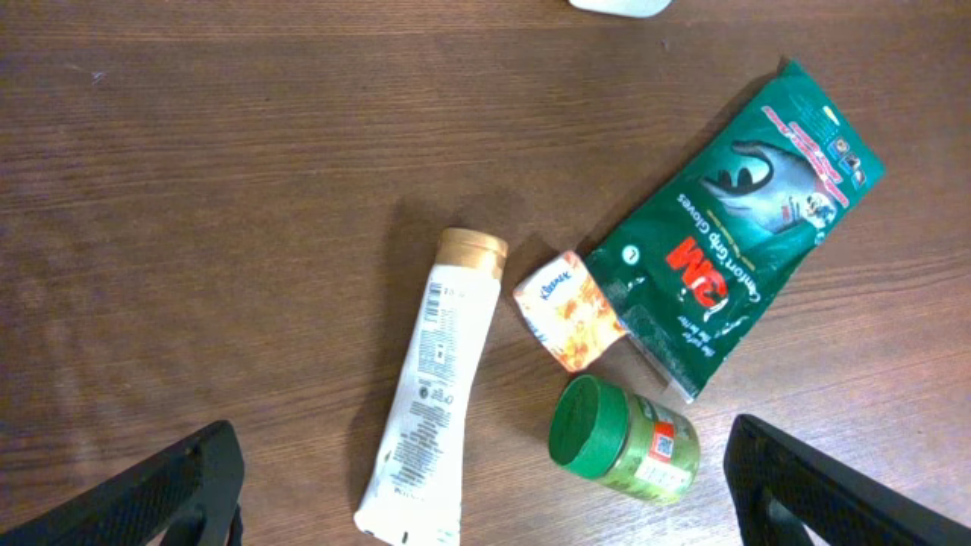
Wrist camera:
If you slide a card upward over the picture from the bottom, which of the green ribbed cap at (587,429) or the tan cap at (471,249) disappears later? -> the tan cap
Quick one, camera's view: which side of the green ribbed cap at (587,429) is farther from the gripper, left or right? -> right
